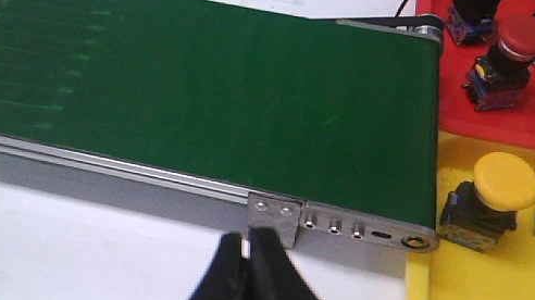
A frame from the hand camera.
In the left-right direction, the red tray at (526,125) is displaced from the claw by 220 millimetres right.
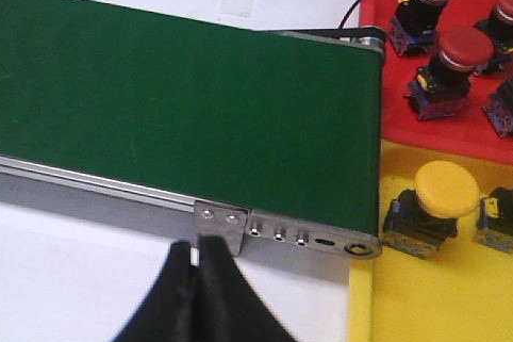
In the left-right direction, the yellow tray at (444,325) is displaced from the claw by 160 millimetres right.
